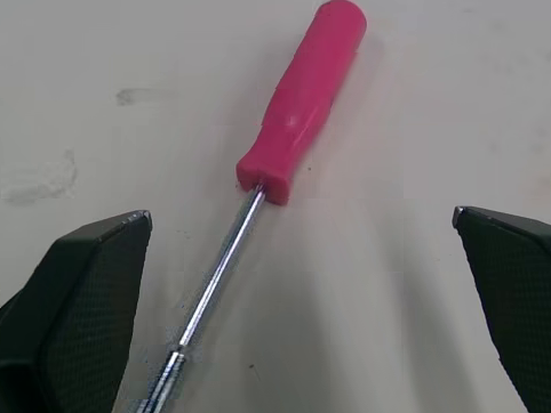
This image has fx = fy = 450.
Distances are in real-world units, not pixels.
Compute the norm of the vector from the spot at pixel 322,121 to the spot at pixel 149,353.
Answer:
9.1cm
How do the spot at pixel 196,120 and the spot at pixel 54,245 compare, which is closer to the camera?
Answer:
the spot at pixel 54,245
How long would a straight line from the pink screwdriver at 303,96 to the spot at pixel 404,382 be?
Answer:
9.2cm
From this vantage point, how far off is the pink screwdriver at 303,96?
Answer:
15.0cm
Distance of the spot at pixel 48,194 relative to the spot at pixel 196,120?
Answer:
5.9cm
